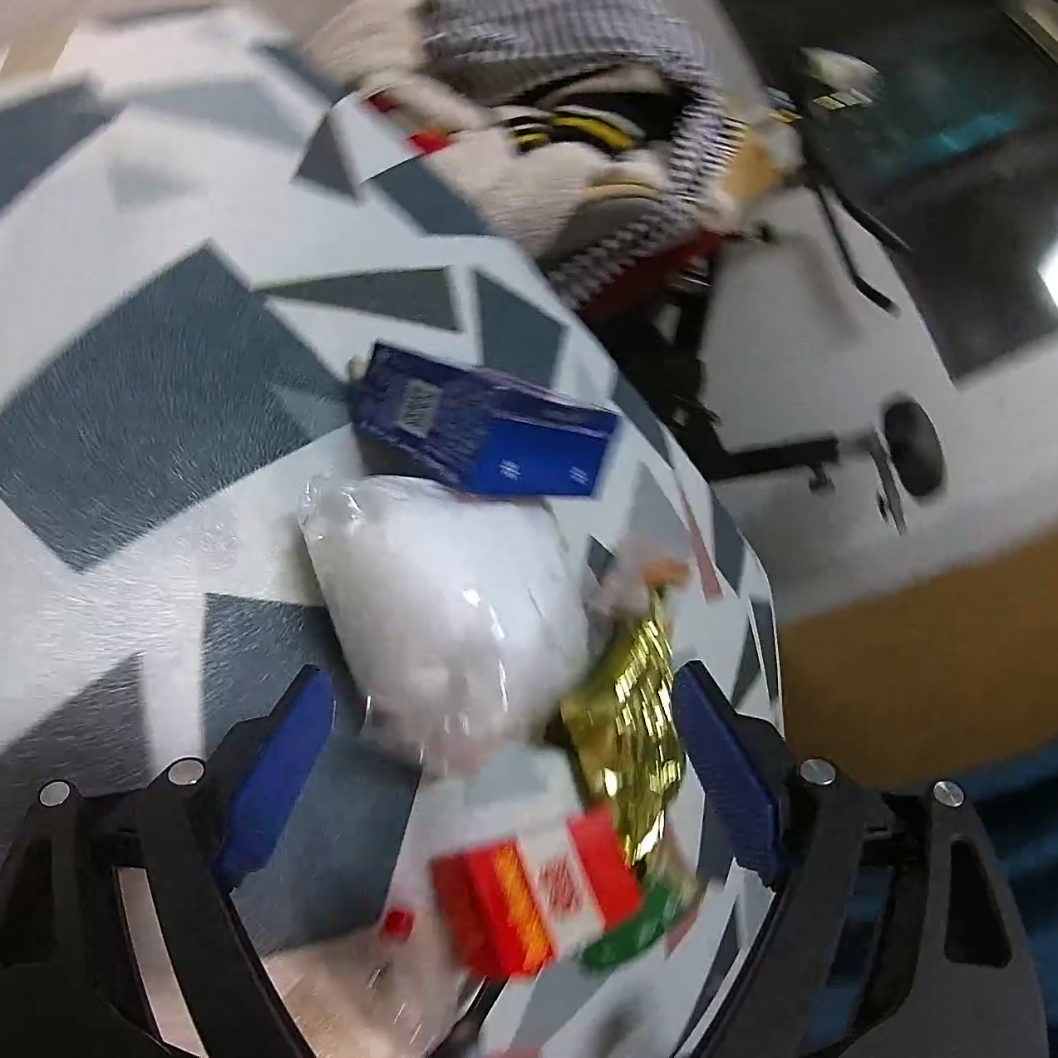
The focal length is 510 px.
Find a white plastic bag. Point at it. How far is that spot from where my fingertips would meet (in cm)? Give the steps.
Where the fingertips would meet: at (497, 663), depth ≈ 13.1 cm
White plastic bag: at (454, 598), depth ≈ 15.2 cm
Forward = object depth − fingertip depth = 15.2 − 13.1 = 2.1 cm
Right of the fingertips ≈ -1.3 cm
Down from the fingertips ≈ -1.4 cm
Distance = √(forward² + right² + down²) = √(2.1² + (-1.3)² + (-1.4)²) = 2.8 cm
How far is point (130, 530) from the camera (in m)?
0.135
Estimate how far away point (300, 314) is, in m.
0.215
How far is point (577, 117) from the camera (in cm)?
48.0
